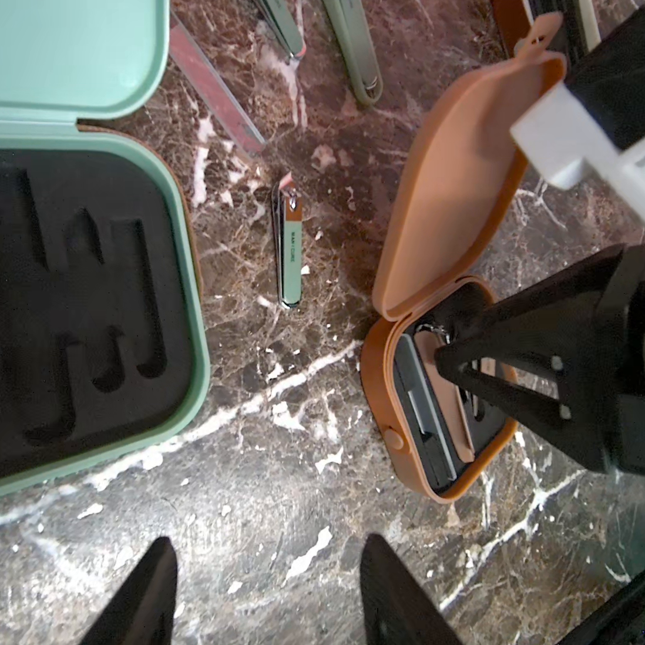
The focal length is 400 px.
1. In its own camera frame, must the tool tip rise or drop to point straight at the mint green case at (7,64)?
up
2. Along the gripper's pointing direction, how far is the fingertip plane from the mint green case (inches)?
3.2 inches
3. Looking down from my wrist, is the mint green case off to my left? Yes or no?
yes
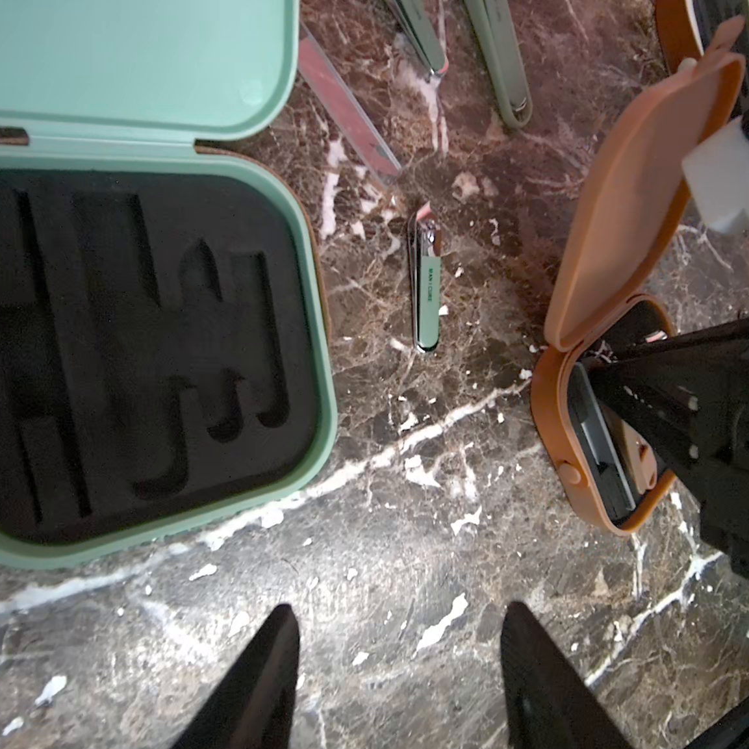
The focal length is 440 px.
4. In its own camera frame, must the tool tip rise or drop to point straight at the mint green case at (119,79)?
up
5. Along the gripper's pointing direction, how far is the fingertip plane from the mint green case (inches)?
3.2 inches
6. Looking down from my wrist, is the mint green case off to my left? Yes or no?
yes
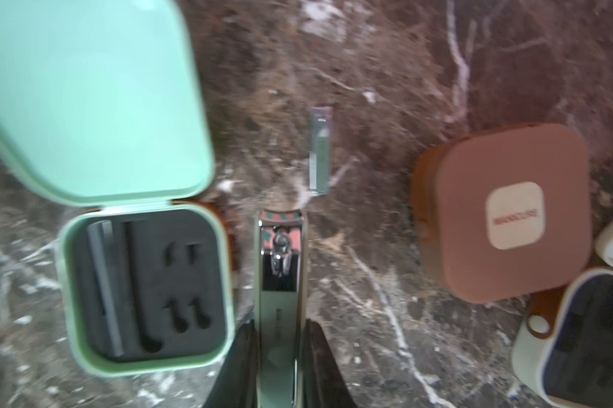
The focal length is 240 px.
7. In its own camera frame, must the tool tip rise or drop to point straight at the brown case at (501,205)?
up
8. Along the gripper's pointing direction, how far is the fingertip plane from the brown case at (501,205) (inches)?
3.1 inches
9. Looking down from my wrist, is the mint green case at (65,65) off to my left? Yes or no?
yes
